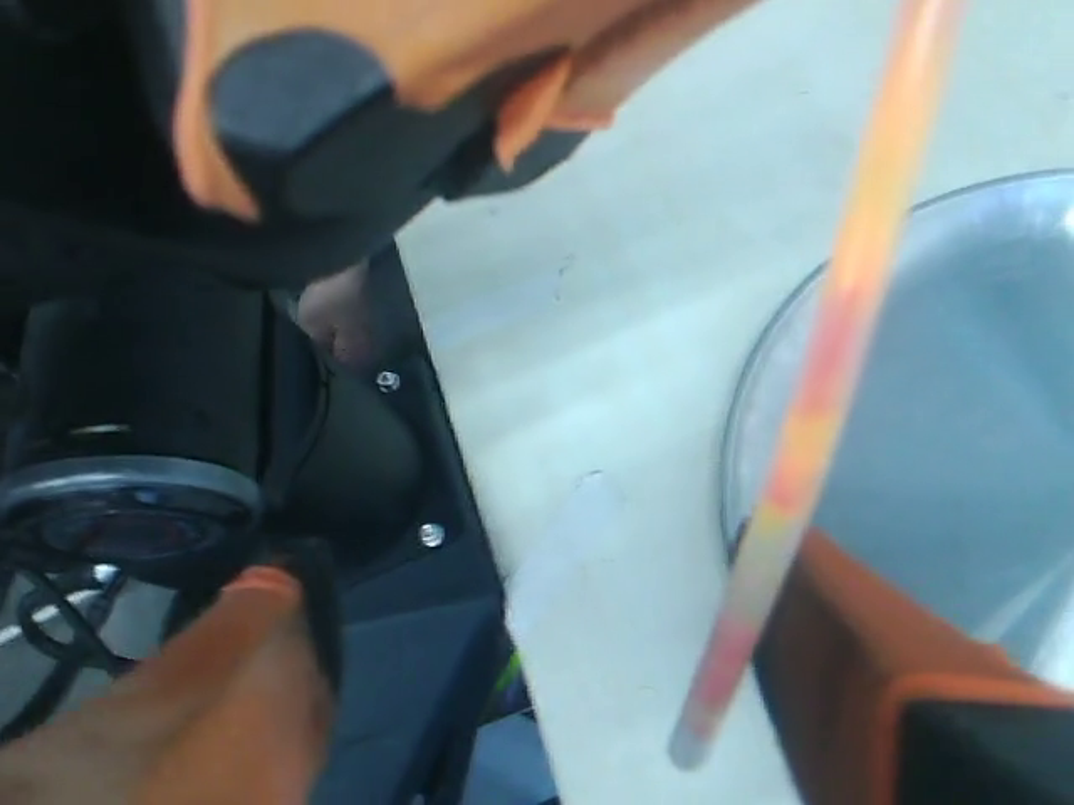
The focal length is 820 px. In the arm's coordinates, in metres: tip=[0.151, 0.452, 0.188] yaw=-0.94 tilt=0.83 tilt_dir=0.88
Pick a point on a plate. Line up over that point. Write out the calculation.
Plate: at (990, 455)
Where the gripper would land: (673, 699)
Error right in the picture ≈ 0.118 m
Error up in the picture ≈ 0.080 m
Picture right, in the arm's axes = (cos(yaw), sin(yaw)) = (cos(-0.94), sin(-0.94)) = (0.590, -0.808)
Picture up, in the arm's axes = (-sin(yaw), cos(yaw)) = (0.808, 0.590)
Move = error right × picture right + error up × picture up = 0.118 × (0.590, -0.808) + 0.080 × (0.808, 0.590) = (0.134, -0.048) m
Target = tip + move = (0.151, 0.452) + (0.134, -0.048) = (0.285, 0.404) m
Distance to move = √(0.134² + (-0.048)²) = 0.142 m
Lined up before moving (within 0.02 m)? 0.142 ≥ 0.02, so no
